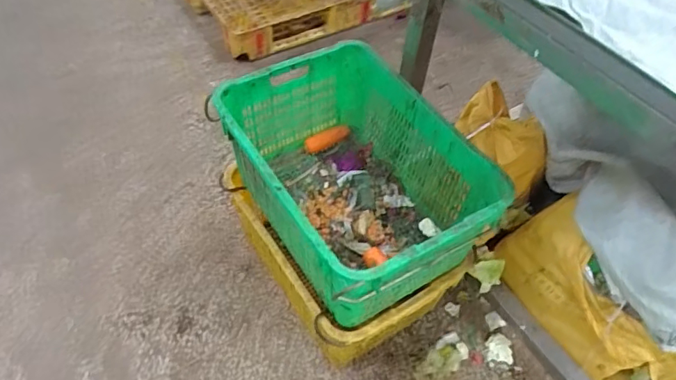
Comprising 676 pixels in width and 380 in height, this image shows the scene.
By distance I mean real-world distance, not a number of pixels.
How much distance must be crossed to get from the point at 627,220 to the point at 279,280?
89.6 centimetres

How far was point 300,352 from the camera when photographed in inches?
52.29

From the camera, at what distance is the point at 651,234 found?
1.117 m

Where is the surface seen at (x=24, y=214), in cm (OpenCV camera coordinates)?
(-95.3, 7.3, 151.8)

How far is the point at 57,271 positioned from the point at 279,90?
829mm

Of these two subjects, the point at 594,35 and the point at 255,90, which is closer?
the point at 594,35

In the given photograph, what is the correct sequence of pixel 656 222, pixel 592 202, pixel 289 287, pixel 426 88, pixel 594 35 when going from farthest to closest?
pixel 426 88 → pixel 289 287 → pixel 592 202 → pixel 656 222 → pixel 594 35

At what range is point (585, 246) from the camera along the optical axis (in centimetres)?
119.8

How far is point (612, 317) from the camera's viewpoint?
1.199 meters

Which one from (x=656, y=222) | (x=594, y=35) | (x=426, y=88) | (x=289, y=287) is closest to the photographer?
(x=594, y=35)

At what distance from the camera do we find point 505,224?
1470mm

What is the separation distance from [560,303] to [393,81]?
71.2cm

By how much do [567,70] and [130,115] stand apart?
1.467 metres

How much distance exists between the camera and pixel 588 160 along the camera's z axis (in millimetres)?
1341

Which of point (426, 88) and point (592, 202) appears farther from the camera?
point (426, 88)

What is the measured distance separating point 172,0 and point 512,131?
156.9 centimetres

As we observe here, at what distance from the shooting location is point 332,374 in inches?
50.86

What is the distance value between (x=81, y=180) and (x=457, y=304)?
1242mm

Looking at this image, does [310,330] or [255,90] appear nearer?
[255,90]

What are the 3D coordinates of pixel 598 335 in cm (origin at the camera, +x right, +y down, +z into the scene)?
(63.8, 35.5, 122.2)

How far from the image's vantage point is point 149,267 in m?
1.447

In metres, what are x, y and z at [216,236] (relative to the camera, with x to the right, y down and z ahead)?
(-0.370, 0.141, 1.523)

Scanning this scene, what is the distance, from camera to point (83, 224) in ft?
4.965
